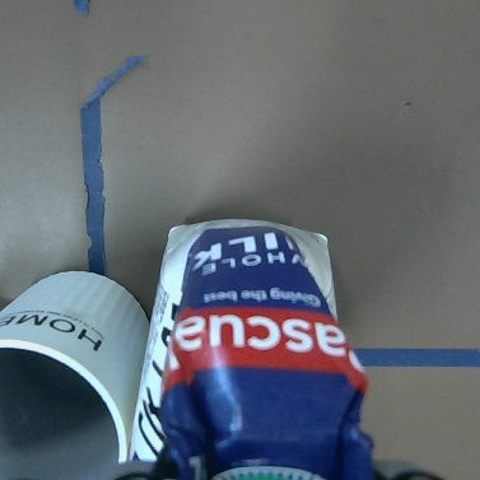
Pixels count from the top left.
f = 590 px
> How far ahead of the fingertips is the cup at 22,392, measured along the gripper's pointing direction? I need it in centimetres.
Still 13 cm.
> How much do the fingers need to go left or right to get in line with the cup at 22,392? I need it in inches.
Maybe 4 in to the left.
